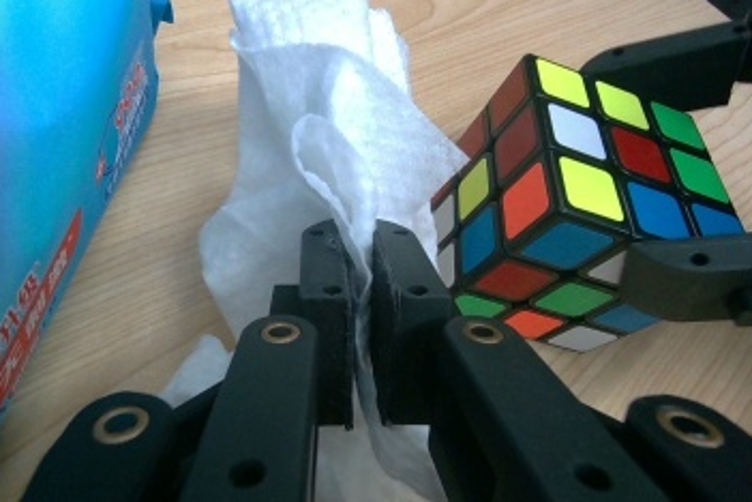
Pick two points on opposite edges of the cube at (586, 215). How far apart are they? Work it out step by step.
Actual size ≈ 7.5 cm
Edges: (539, 340), (633, 95)
Size in the image = sqrt((633 - 539)^2 + (340 - 95)^2) = 262 px
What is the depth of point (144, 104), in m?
0.133
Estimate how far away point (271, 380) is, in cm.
5.0
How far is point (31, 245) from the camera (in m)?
0.075
